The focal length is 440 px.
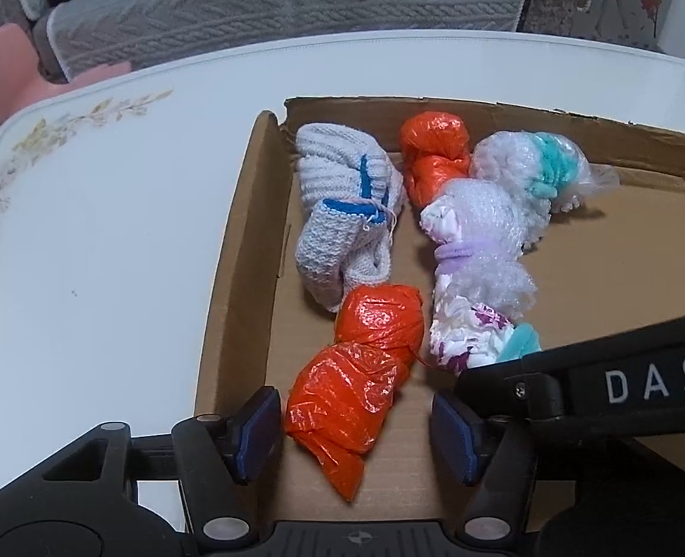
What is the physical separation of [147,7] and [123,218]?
0.68 meters

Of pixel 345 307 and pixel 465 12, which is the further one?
pixel 465 12

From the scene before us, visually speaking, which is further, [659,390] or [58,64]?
[58,64]

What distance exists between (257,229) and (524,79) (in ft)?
0.88

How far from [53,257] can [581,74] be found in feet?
1.43

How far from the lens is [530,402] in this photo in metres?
0.09

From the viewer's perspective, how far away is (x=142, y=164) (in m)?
0.26

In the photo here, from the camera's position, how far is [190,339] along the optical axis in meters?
0.20

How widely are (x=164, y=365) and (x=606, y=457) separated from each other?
0.18m

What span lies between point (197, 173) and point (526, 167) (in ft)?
0.62

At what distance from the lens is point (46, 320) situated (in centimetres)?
20.2

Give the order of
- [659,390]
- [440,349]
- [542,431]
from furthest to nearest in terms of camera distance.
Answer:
[440,349], [542,431], [659,390]

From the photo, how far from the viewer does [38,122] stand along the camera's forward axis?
293 mm

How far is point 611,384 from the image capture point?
7.4 centimetres

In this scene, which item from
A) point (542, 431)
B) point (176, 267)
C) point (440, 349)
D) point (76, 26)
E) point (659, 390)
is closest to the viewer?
point (659, 390)

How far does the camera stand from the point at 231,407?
0.15m

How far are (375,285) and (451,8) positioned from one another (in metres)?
0.80

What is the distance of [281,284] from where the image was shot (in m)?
0.20

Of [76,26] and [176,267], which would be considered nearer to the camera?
[176,267]

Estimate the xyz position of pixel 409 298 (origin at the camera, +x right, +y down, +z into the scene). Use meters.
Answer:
(0.026, 0.008, 0.173)

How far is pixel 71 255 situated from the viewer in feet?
0.74

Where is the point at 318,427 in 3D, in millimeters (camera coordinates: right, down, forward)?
(-9, 52, 150)

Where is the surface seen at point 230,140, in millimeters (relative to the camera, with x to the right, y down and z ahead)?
(-74, -91, 274)
